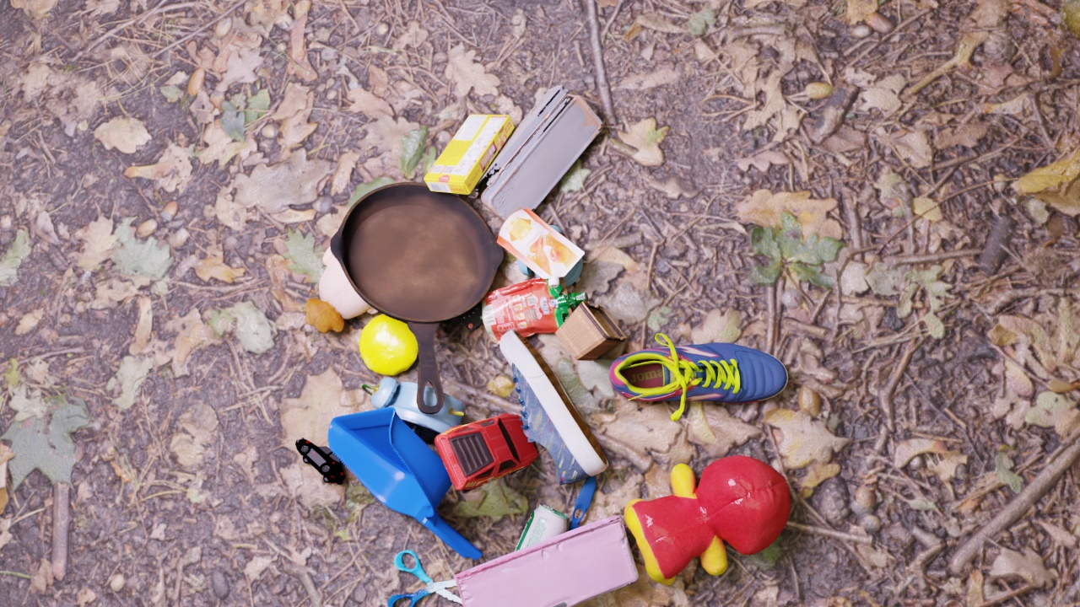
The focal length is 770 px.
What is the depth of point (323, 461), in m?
1.113
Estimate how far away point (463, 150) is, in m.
1.151
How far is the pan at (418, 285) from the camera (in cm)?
109.9
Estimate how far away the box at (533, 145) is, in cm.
116.9
